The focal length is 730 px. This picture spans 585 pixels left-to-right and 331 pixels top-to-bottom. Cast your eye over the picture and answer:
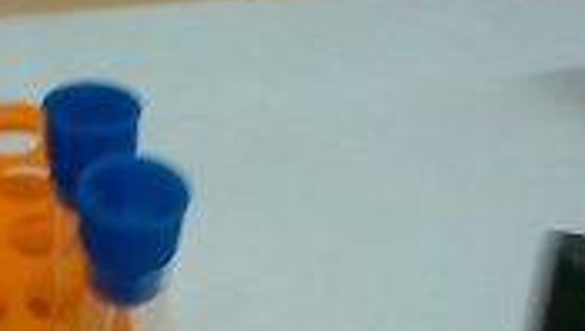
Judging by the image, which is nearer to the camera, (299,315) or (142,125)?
(299,315)

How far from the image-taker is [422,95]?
39.9cm

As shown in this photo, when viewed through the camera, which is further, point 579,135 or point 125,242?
point 579,135

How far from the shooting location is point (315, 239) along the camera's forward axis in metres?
0.287

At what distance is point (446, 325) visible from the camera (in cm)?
26.5

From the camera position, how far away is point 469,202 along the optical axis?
0.330 metres

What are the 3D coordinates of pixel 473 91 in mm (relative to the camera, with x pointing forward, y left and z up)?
(413, -93, 38)

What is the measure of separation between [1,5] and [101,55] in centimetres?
10.2

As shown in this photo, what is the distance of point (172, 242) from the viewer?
0.107 metres

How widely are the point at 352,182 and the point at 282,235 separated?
5.2cm

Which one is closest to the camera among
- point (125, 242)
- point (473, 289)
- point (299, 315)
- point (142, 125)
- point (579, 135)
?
point (125, 242)

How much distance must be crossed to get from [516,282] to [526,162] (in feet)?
0.292

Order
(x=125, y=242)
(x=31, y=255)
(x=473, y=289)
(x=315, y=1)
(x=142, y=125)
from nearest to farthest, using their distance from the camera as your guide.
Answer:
(x=125, y=242), (x=31, y=255), (x=473, y=289), (x=142, y=125), (x=315, y=1)

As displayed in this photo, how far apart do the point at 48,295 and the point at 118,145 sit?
0.246ft

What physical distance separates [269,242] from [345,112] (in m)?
0.110

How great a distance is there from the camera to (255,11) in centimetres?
43.9

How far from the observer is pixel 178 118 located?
33.2cm

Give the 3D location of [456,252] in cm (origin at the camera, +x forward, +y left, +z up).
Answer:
(30.0, -6.3, -3.5)

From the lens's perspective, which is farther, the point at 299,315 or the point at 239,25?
the point at 239,25

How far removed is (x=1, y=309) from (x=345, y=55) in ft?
0.936

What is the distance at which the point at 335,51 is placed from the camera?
41.8 cm

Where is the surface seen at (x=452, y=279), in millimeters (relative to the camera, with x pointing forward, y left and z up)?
(286, -59, -44)

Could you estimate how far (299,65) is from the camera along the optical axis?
0.396 metres
